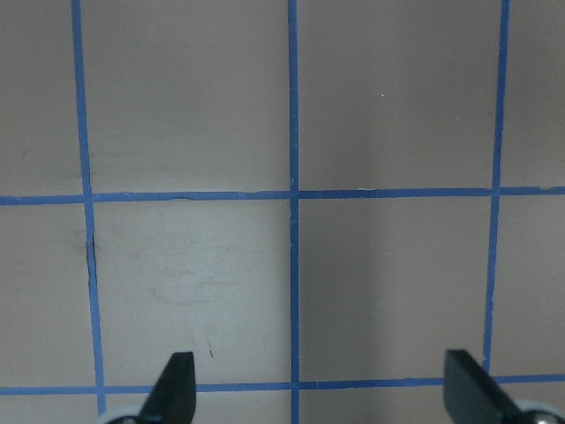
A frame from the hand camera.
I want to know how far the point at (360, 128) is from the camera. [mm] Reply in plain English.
The image puts the point at (360, 128) at a depth of 473 mm.

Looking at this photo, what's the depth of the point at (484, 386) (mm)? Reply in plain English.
The point at (484, 386) lies at roughly 118 mm from the camera.

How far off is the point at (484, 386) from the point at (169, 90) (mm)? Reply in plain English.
The Euclidean distance from the point at (169, 90) to the point at (484, 386) measures 436 mm.

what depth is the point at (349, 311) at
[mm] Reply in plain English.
The z-distance from the camera to the point at (349, 311) is 499 mm.

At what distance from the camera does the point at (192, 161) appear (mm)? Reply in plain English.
Relative to the camera, the point at (192, 161) sits at a depth of 473 mm.

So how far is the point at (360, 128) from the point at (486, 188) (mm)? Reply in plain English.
A string stretched from the point at (360, 128) to the point at (486, 188) would measure 167 mm.

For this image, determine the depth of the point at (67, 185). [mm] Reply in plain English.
The point at (67, 185) lies at roughly 472 mm from the camera.

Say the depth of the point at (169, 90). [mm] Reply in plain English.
The point at (169, 90) lies at roughly 463 mm from the camera.

